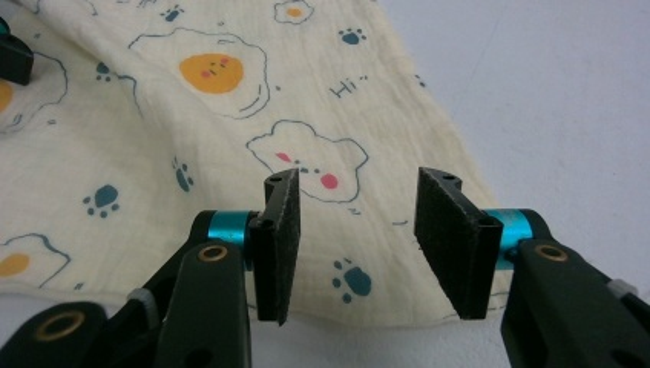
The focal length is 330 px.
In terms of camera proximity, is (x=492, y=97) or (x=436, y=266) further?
(x=492, y=97)

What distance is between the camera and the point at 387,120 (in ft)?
0.588

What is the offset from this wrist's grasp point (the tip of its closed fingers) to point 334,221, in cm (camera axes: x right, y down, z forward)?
(-0.4, 1.0, 3.3)

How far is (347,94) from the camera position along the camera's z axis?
18.8cm

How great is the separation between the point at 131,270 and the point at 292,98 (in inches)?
4.49

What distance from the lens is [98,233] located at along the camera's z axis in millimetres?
137

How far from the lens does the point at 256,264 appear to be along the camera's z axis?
7.1 cm

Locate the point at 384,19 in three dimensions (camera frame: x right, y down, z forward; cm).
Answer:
(4.1, -11.4, 23.1)

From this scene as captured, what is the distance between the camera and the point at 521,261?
66mm

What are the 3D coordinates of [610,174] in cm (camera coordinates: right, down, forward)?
(14.4, -0.5, 16.6)

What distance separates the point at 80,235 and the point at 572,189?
8.77 inches

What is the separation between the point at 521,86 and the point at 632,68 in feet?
0.271

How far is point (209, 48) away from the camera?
205mm

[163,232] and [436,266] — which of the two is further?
[163,232]

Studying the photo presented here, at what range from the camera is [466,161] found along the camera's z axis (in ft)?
0.545

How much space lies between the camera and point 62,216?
14.1 centimetres

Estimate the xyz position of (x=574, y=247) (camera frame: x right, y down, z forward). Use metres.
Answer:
(0.108, 0.028, 0.143)

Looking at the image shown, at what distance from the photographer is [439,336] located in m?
0.122

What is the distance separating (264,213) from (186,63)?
0.158m

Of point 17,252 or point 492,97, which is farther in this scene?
point 492,97

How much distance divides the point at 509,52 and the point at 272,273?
0.222 meters

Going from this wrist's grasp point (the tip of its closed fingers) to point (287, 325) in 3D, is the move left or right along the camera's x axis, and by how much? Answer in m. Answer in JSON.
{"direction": "left", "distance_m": 0.022}

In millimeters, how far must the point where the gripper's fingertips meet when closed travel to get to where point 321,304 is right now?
43

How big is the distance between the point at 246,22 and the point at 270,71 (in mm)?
53

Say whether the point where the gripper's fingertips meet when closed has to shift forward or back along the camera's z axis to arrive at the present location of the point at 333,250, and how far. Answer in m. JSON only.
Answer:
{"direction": "forward", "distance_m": 0.026}

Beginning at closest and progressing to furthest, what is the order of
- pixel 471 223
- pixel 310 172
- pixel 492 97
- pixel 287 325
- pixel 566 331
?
pixel 566 331 → pixel 471 223 → pixel 287 325 → pixel 310 172 → pixel 492 97

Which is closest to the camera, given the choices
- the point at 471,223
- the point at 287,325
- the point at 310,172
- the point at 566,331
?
the point at 566,331
